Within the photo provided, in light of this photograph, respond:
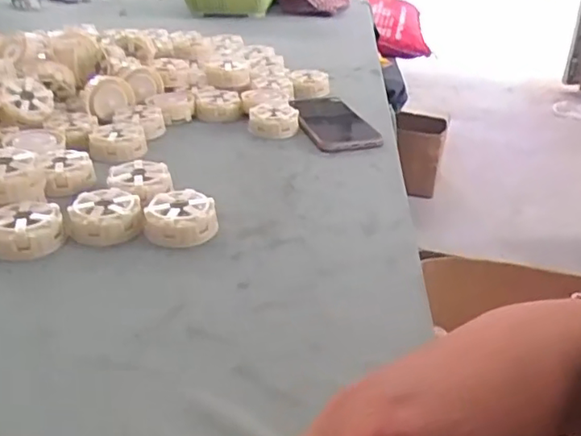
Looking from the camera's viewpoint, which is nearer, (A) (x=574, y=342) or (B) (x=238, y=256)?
(A) (x=574, y=342)

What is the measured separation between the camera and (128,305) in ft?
1.41

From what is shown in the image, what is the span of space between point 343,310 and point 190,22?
2.879 ft

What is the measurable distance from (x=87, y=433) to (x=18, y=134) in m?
0.40

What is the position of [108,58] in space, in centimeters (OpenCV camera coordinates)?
(-22.0, -19.3, 73.3)

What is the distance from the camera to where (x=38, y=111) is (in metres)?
0.66

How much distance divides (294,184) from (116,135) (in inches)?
7.76

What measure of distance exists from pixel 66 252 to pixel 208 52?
1.759 ft

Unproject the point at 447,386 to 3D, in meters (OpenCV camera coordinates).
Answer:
(0.057, 0.061, 0.219)

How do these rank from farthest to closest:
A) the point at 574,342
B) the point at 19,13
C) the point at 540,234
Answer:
the point at 540,234, the point at 19,13, the point at 574,342

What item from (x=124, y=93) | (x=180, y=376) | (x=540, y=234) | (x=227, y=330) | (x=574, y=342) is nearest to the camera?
(x=574, y=342)

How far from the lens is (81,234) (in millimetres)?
505

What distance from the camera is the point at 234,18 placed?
1.20 m

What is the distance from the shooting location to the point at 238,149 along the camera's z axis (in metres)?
0.68

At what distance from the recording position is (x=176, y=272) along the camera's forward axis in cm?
47.5

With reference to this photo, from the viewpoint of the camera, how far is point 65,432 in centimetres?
33.5

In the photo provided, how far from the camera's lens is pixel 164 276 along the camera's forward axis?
467 mm

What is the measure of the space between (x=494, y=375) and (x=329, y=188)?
0.40 m

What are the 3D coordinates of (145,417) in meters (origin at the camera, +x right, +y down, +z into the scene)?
(-0.084, 0.115, 0.350)

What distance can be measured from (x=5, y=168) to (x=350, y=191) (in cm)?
31.6

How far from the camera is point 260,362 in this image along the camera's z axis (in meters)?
0.39

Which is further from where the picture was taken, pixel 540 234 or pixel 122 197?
pixel 540 234

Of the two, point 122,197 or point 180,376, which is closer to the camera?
point 180,376
